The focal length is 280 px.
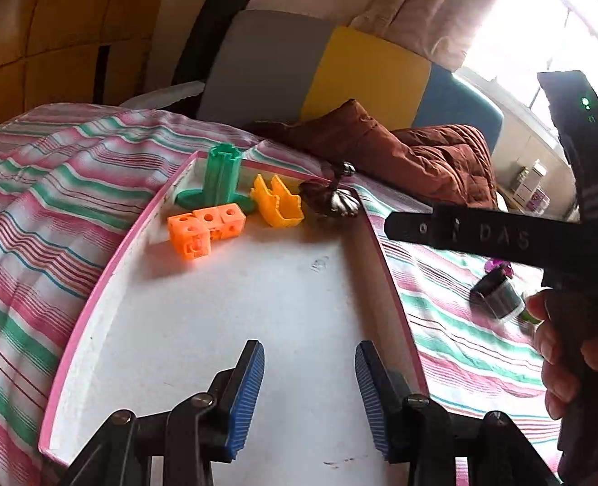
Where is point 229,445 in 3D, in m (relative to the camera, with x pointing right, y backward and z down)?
(-0.020, -0.060, 0.054)

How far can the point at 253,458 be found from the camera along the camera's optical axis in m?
0.105

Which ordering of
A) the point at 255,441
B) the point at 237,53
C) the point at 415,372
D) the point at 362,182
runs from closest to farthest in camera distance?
the point at 255,441 < the point at 415,372 < the point at 362,182 < the point at 237,53

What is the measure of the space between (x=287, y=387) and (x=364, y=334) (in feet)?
0.238

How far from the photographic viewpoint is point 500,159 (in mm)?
1136

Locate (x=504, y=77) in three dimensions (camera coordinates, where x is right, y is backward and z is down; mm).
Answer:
(1030, -955, -897)

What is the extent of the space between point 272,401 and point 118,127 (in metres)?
0.477

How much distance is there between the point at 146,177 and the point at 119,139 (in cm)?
14.3

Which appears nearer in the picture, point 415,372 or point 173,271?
point 415,372

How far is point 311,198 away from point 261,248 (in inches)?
2.89

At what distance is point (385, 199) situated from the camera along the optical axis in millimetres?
413

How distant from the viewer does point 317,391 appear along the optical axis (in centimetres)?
14.5

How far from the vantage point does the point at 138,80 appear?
1057 millimetres

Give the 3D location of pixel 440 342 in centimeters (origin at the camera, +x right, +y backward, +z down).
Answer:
(12.2, -20.6, 8.3)

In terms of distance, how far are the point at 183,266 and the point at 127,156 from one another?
0.738 feet

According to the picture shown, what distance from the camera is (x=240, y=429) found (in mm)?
70

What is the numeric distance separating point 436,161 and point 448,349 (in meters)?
0.427

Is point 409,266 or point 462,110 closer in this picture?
point 409,266

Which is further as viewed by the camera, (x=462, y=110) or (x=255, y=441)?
(x=462, y=110)

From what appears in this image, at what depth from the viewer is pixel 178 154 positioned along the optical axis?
339 millimetres

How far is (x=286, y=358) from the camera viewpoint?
15.8 centimetres

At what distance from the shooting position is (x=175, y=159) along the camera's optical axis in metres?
0.326

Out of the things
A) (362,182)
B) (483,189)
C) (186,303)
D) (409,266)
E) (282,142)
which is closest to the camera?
(186,303)
